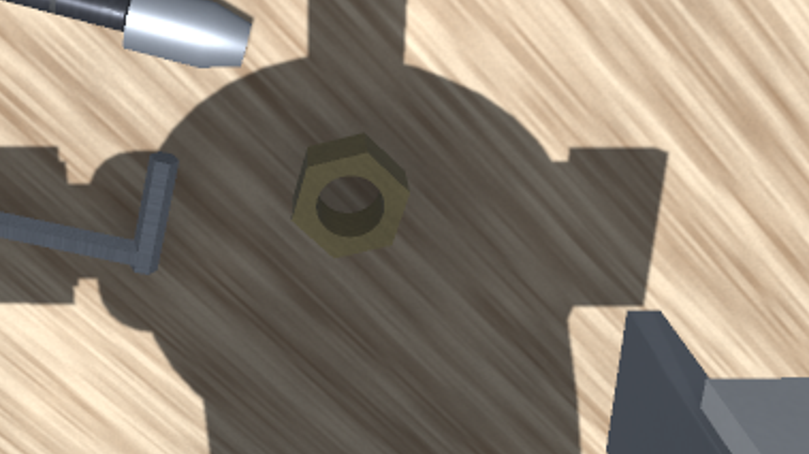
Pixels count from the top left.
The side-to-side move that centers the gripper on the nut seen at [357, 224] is 0.5 inches to the right.
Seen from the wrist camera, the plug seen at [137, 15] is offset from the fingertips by 1.0 inches to the left.
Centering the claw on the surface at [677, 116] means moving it 2.8 inches to the right and 0.7 inches up.
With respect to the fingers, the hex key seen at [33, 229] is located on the left.
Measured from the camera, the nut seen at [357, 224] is 6.7 inches away.
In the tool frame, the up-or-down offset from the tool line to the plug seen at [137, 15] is 1.5 inches up.
